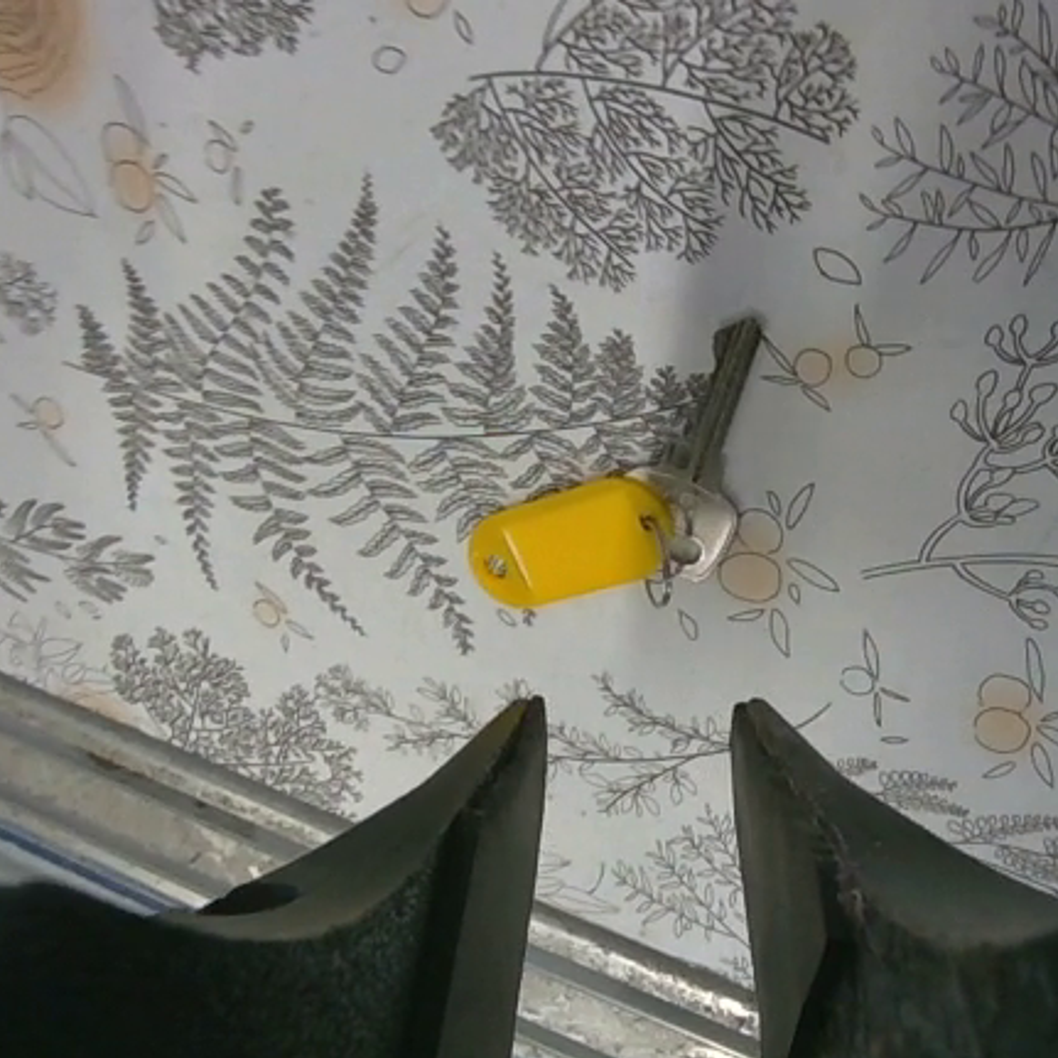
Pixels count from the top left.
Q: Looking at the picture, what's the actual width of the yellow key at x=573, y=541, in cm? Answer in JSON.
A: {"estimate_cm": 2.1}
